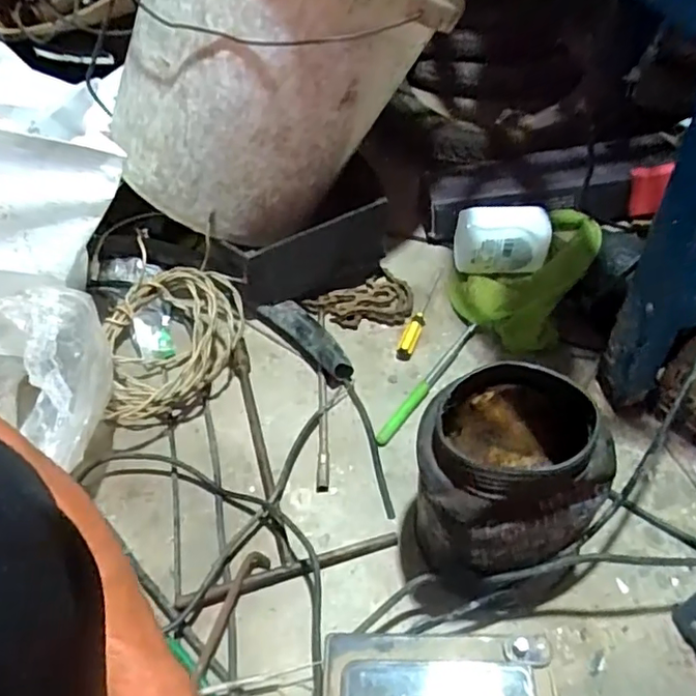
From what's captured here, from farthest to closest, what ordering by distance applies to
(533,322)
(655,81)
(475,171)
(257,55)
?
(475,171)
(655,81)
(533,322)
(257,55)

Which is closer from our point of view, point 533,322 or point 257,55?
point 257,55

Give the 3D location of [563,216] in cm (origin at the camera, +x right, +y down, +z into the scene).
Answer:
(27.8, -16.9, 76.2)

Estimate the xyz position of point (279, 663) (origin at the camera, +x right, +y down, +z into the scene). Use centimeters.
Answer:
(-5.6, 25.7, 48.2)

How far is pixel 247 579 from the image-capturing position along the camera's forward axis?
0.52m

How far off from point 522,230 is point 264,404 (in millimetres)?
370

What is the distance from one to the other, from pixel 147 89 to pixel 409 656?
0.58 m

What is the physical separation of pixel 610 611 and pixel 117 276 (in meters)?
0.72

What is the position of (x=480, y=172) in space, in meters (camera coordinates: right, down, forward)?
(0.199, -0.265, 0.894)

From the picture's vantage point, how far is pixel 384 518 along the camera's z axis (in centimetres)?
56.8

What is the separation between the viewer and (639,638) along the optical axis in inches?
18.72

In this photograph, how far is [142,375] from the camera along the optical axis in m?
0.71

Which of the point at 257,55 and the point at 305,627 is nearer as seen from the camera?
the point at 305,627

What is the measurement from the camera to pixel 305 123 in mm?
629

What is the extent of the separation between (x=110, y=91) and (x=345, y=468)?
653 millimetres

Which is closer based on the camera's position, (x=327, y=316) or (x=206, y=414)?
(x=206, y=414)

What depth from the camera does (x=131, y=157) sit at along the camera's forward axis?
654 millimetres

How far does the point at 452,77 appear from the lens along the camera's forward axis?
3.966 ft

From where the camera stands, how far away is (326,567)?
0.53 m

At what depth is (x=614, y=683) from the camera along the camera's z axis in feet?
1.49

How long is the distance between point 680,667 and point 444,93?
3.692 ft

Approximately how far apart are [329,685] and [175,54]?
572 millimetres

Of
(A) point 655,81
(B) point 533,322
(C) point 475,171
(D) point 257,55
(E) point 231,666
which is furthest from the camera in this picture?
(C) point 475,171
